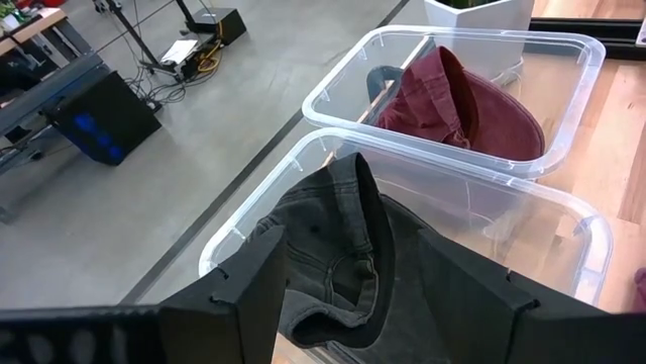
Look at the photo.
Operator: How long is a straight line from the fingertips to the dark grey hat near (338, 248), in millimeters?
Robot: about 224 mm
